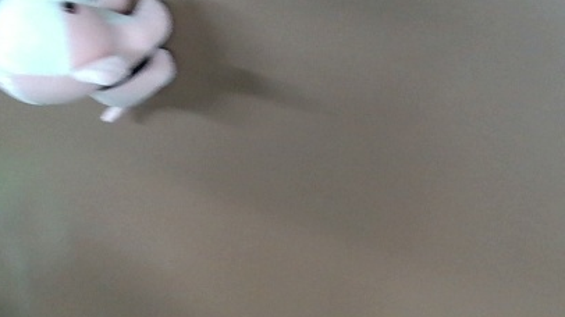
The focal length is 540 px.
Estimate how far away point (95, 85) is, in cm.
47.5
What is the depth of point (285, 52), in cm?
52.4
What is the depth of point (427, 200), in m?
0.526
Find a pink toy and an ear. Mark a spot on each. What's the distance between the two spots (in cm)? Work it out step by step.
Pink toy: at (57, 43), depth ≈ 44.3 cm
Ear: at (105, 71), depth ≈ 44.9 cm
Gap across the image ≈ 4.3 cm
Depth gap = 44.9 − 44.3 = 0.6 cm
Straight-line distance = √(gap across the image² + depth gap²) = √(4.3² + 0.6²) = 4.3 cm
